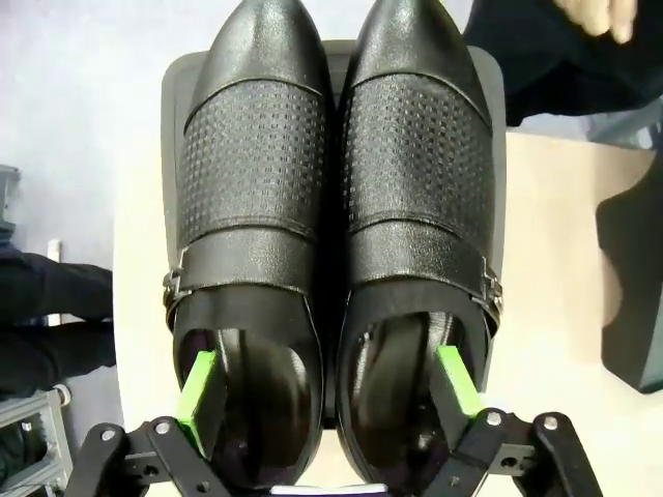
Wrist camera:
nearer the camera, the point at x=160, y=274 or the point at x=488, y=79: point at x=488, y=79
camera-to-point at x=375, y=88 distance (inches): 6.2
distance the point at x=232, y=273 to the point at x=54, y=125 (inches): 64.7
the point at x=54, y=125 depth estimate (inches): 47.4
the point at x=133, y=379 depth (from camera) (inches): 12.2
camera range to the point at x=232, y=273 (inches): 5.3
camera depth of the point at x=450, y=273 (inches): 5.3
